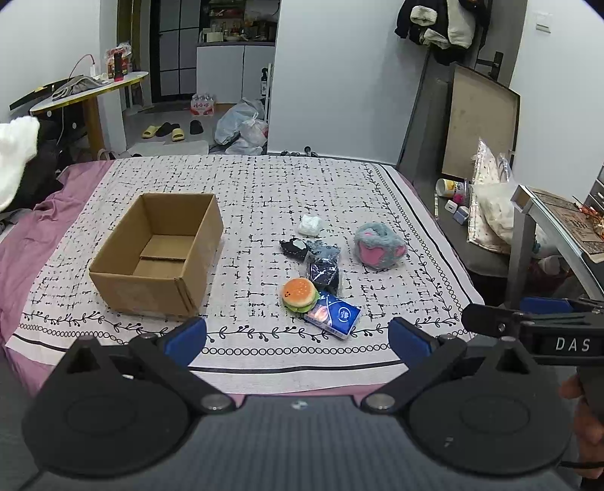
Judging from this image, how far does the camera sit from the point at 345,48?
51.12 inches

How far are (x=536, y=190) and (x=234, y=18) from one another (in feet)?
10.591

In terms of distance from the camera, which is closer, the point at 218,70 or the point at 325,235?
the point at 325,235

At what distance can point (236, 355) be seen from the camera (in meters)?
0.363

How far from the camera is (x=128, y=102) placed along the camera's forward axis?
2.496m

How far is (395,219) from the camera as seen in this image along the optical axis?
65.2cm

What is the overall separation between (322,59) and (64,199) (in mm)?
1478

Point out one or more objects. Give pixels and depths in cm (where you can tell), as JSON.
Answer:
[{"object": "clear bag", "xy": [324, 276]}, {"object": "bed", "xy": [264, 181], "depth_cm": 71.5}]

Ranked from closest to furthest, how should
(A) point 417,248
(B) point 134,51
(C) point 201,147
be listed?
1. (A) point 417,248
2. (C) point 201,147
3. (B) point 134,51

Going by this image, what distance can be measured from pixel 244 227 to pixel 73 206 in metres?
0.512

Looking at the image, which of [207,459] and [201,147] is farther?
[201,147]

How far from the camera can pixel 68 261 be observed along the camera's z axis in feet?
1.441

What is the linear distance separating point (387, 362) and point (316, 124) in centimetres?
160.0

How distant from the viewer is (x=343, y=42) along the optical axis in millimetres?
1276

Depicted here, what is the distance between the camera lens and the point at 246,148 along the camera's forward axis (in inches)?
68.38

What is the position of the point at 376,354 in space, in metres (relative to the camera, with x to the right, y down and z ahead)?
(0.117, 0.152, 0.388)

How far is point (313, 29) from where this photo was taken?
1214mm

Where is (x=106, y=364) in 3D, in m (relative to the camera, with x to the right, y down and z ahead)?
(-0.057, 0.033, 0.064)
